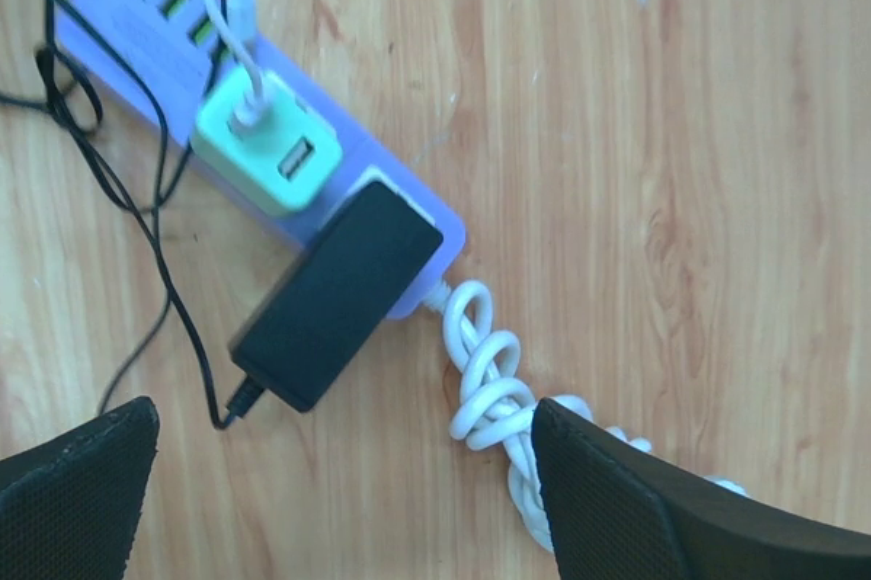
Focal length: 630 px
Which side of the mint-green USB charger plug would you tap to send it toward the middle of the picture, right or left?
left
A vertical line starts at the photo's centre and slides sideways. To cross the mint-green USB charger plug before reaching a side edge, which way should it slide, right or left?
left
